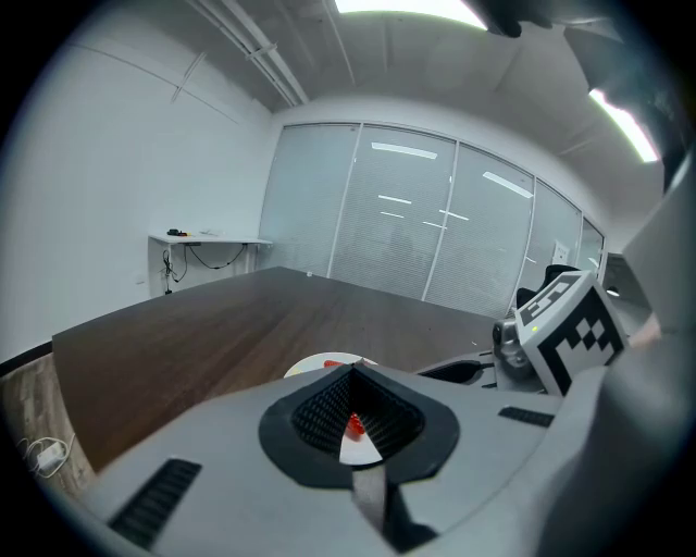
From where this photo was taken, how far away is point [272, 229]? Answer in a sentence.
Relative to the camera, point [272, 229] sits at a depth of 1840 mm.
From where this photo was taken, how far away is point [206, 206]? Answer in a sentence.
Relative to the camera, point [206, 206] sits at a depth of 1267 mm.
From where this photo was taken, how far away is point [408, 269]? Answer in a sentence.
Relative to the camera, point [408, 269] sits at a depth of 1594 mm.
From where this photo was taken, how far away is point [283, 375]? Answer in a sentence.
Relative to the camera, point [283, 375] sits at a depth of 190 mm.
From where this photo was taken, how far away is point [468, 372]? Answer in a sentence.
Relative to the camera, point [468, 372] sits at a depth of 131 mm.
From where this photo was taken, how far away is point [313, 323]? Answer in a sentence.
Relative to the camera, point [313, 323] sits at a depth of 343 mm.
